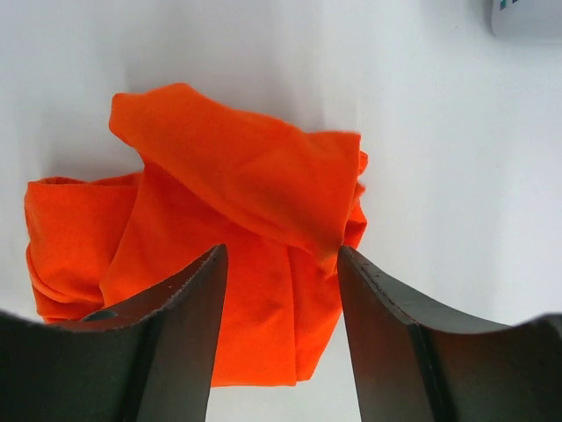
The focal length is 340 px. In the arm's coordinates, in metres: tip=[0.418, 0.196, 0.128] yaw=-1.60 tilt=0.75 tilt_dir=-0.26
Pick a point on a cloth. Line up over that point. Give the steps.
Cloth: pixel (281, 264)
Where the gripper would land: (268, 234)
Gap right in the image ≈ 0.010 m
Gap up in the image ≈ -0.022 m
Image right, in the arm's axes = (cos(yaw), sin(yaw)) = (cos(-1.60), sin(-1.60)) = (-0.029, -1.000)
Image up, in the arm's axes = (-sin(yaw), cos(yaw)) = (1.000, -0.029)
Move = gap right × image right + gap up × image up = 0.010 × (-0.029, -1.000) + (-0.022) × (1.000, -0.029) = (-0.022, -0.009) m
Target = tip + move = (0.418, 0.196) + (-0.022, -0.009) = (0.396, 0.187) m
Length of the move = √((-0.022)² + (-0.009)²) = 0.024 m
Already lined up (within 0.02 m)? 0.024 ≥ 0.02, so no
